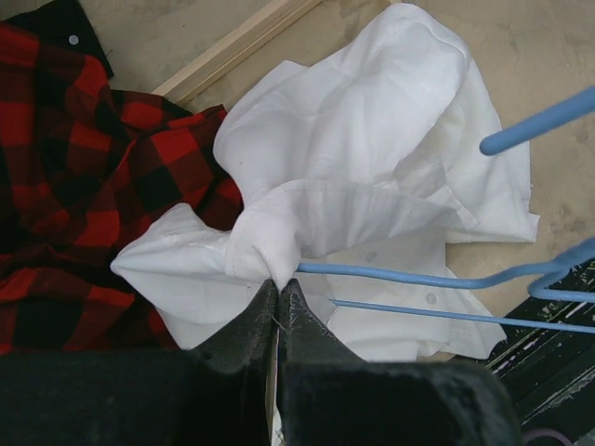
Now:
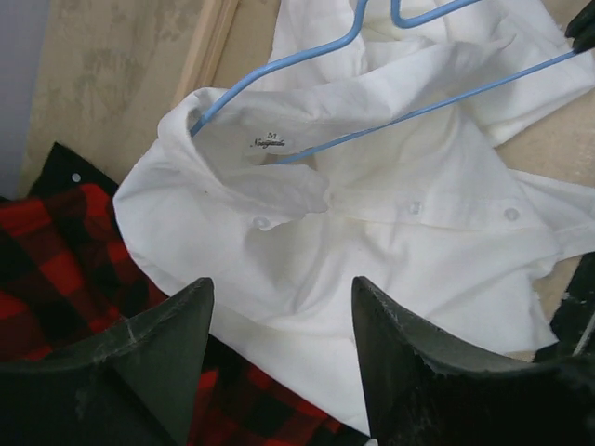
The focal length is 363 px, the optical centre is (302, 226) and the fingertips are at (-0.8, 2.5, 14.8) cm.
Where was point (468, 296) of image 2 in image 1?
[369, 342]
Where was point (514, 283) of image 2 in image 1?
[405, 350]
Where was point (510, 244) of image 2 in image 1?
[419, 320]
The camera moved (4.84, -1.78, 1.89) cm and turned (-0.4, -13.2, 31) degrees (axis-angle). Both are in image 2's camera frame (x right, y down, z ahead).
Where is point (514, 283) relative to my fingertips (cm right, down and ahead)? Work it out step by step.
In image 1: (405, 350)
Lens distortion: small
Corrected for the turn = (405, 350) rotated by (0.4, 13.2, -31) degrees = (556, 259)
Shift in x = 556 - 514 = 42 px
Pixels from centre = 556 - 302 = 254 px
Depth = (focal length * move right - pixels from centre * move ahead) / shift = (363 * 4.84 - 254 * 1.89) / 42 = (1756.92 - 480.06) / 42 = 1276.86 / 42 = 30.4 cm
Right of the camera ≈ 18.0 cm
Down from the camera ≈ 4.9 cm
Offset = (right, down, depth) - fingertips = (18.0, 4.9, 30.4) - (-0.8, 2.5, 14.8) = (18.8, 2.4, 15.6) cm
Between the fingers? no
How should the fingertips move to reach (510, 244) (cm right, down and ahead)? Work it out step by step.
In image 1: (419, 320)
Lens distortion: small
Corrected for the turn = (419, 320) rotated by (0.4, 13.2, -31) degrees = (553, 222)
Shift in x = 553 - 510 = 43 px
Pixels from centre = 553 - 302 = 251 px
Depth = (focal length * move right - pixels from centre * move ahead) / shift = (363 * 4.84 - 251 * 1.89) / 43 = (1756.92 - 474.39) / 43 = 1282.53 / 43 = 29.8 cm
Right of the camera ≈ 17.4 cm
Down from the camera ≈ 1.6 cm
Offset = (right, down, depth) - fingertips = (17.4, 1.6, 29.8) - (-0.8, 2.5, 14.8) = (18.2, -0.9, 15.0) cm
Between the fingers? no
